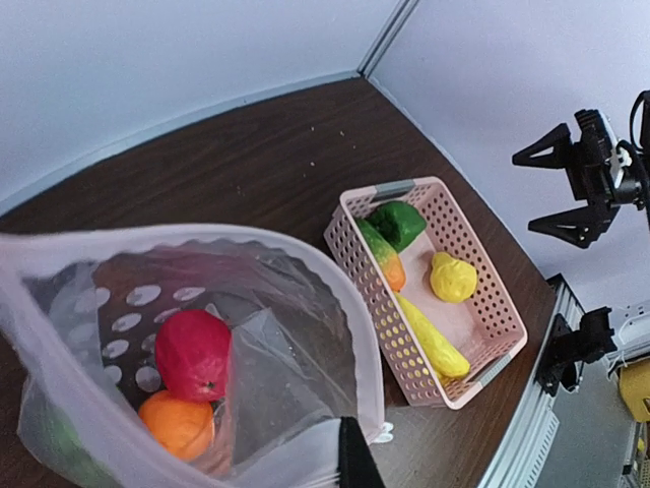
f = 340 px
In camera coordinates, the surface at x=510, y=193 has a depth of 70.2 cm.
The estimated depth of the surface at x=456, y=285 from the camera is 47.3 cm.
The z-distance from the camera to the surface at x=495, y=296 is 48.5 cm.
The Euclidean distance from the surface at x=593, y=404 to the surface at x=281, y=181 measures 82.4 cm.
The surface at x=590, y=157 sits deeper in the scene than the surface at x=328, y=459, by 17.5 cm.
